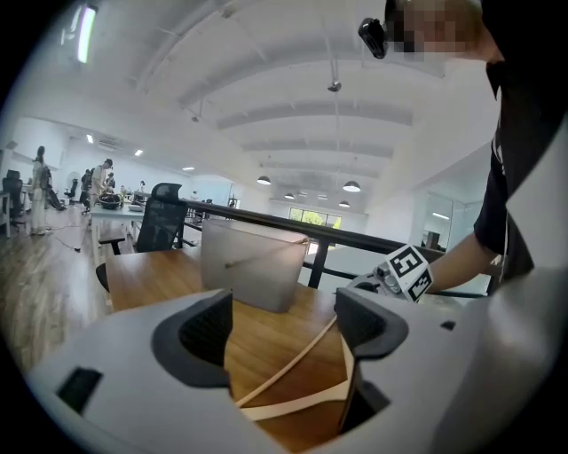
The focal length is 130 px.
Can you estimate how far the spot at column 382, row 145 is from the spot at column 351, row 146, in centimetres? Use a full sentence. The vector from the spot at column 351, row 146 to the spot at column 382, row 145 has a length of 91.9 centimetres.
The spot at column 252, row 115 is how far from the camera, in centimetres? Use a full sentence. The spot at column 252, row 115 is at a depth of 310.6 centimetres.
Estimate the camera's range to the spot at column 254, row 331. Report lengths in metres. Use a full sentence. The spot at column 254, row 331 is at a depth of 0.285 metres.
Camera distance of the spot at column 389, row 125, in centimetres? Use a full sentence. The camera is separated from the spot at column 389, row 125 by 227.0 centimetres.
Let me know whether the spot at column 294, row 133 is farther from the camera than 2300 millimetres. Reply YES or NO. YES
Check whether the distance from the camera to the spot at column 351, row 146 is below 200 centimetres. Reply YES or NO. NO
